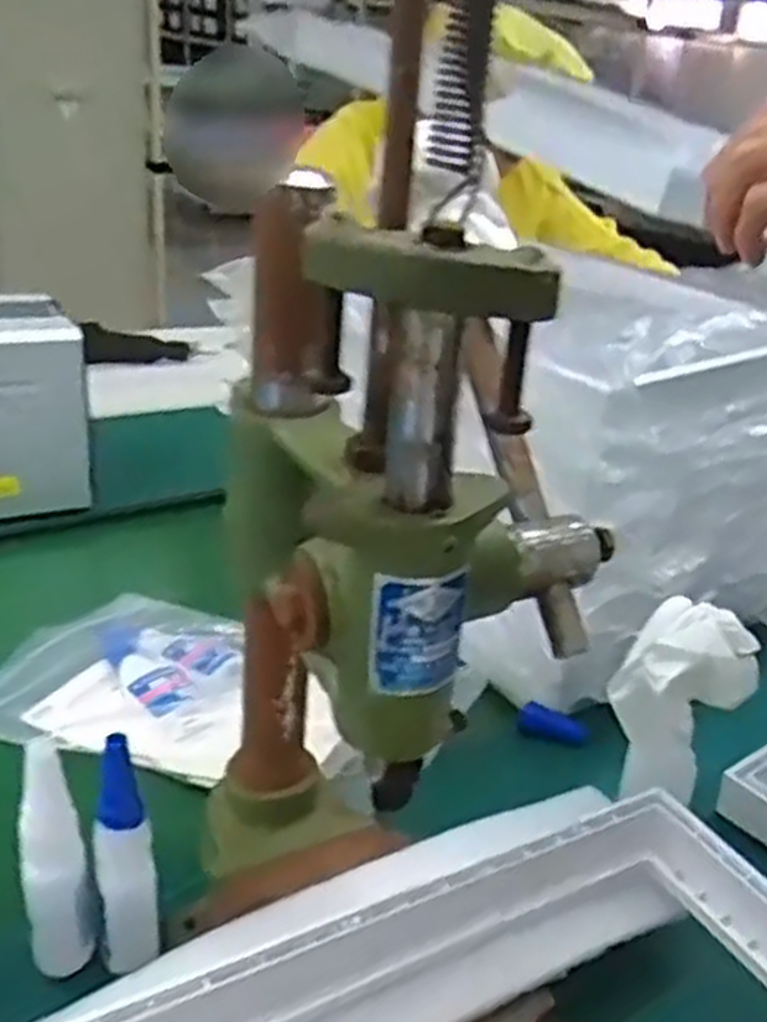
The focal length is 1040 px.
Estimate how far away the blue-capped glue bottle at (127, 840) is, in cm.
43.1
